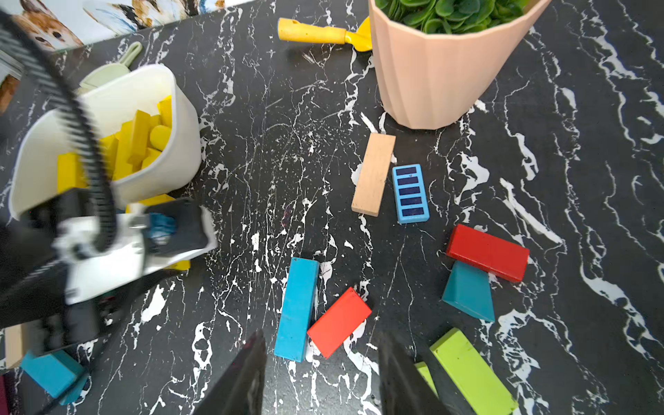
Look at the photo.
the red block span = 60 mm
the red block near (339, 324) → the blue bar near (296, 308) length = 45 mm
